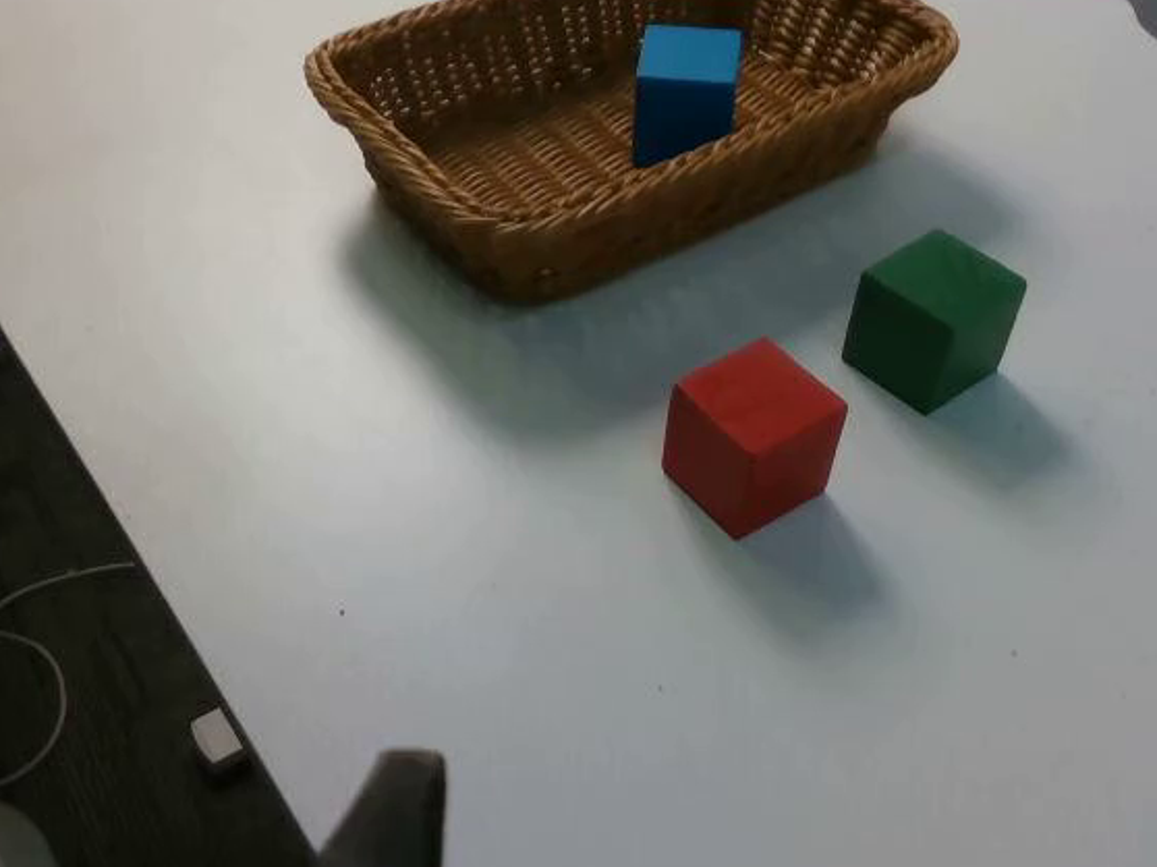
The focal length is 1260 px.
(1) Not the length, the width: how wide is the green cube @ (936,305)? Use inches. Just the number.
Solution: 2.9
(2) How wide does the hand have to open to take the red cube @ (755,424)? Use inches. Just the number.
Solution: 2.9
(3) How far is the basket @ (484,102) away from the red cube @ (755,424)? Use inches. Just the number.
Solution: 12.2
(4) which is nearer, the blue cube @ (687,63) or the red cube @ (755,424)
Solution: red cube
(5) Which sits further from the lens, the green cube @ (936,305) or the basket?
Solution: basket
